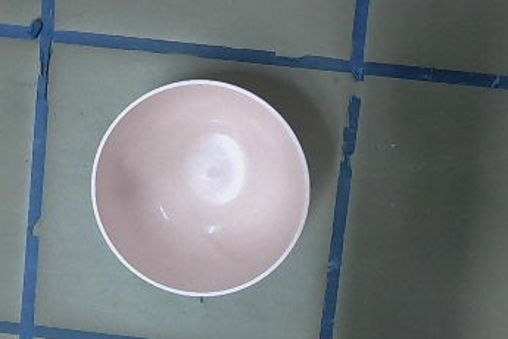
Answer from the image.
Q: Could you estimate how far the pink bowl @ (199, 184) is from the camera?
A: 20.5 in
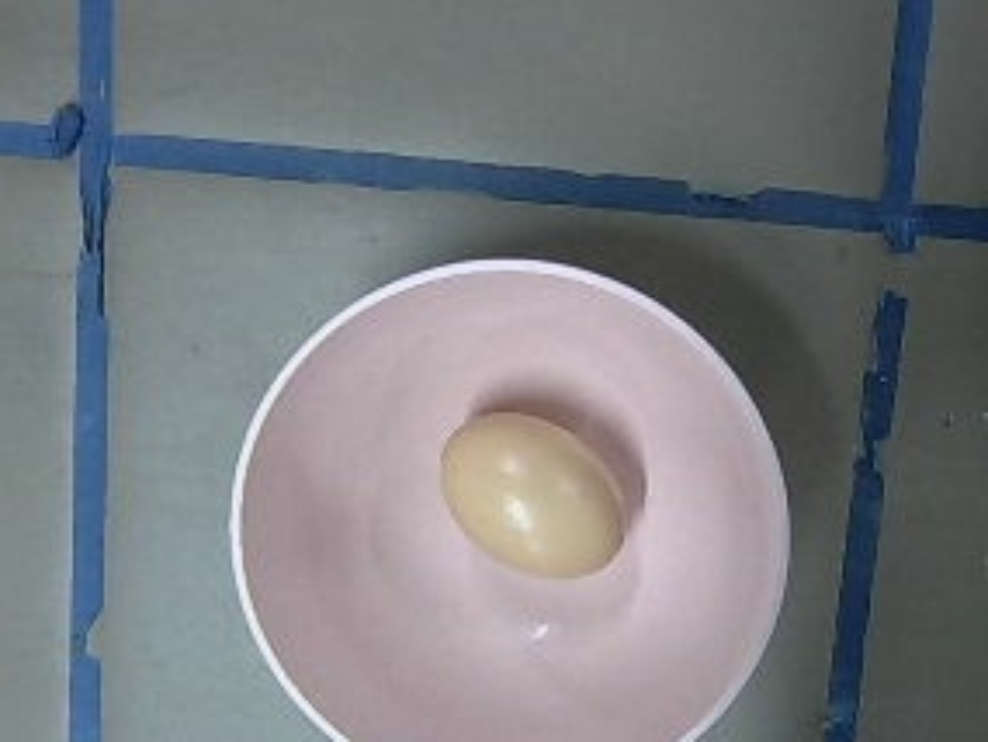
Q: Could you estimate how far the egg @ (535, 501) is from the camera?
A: 18.0 in
